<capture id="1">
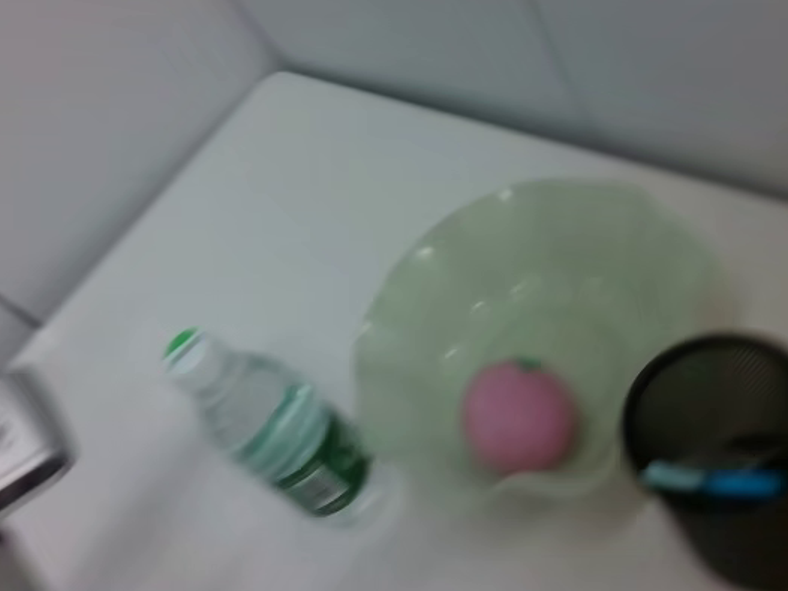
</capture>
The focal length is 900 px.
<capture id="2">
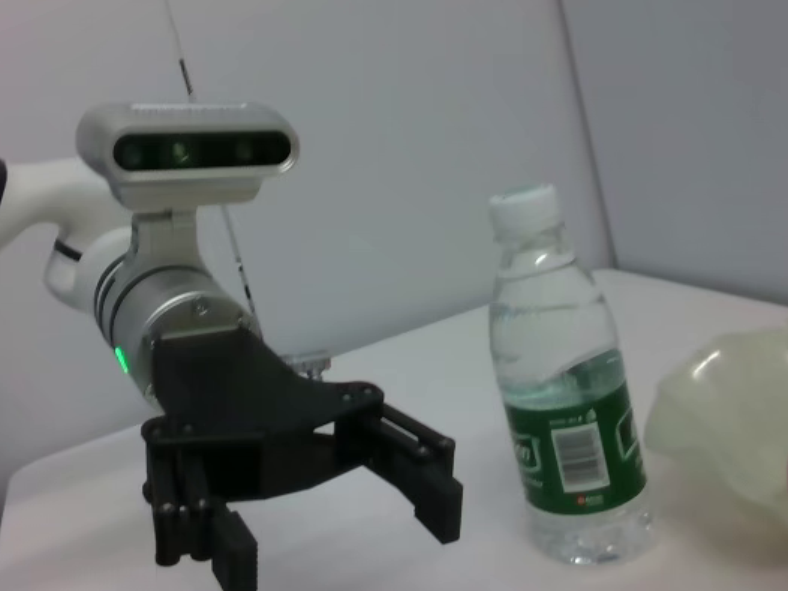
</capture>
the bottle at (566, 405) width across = 59 millimetres
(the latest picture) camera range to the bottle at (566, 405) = 414 millimetres
